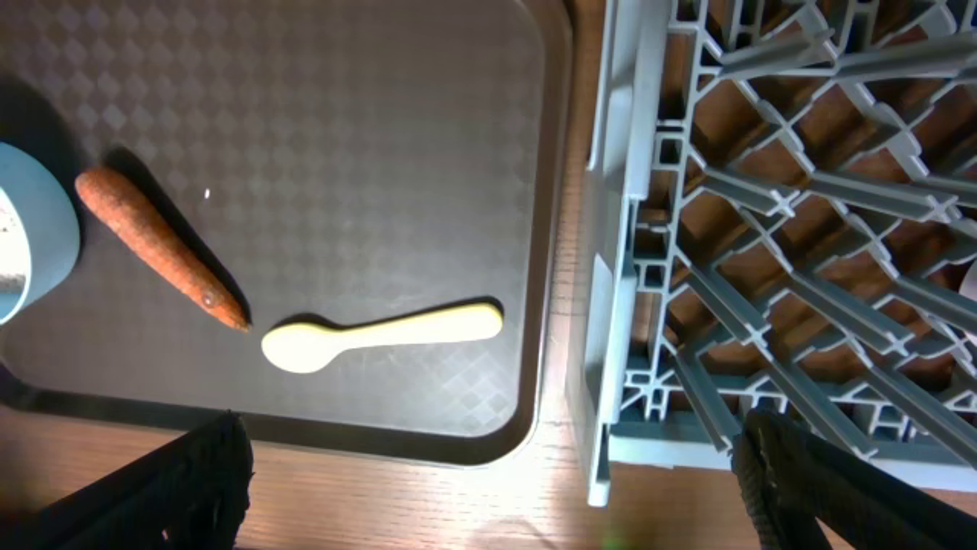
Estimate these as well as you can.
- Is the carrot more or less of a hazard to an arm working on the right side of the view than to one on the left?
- less
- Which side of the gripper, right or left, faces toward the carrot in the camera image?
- left
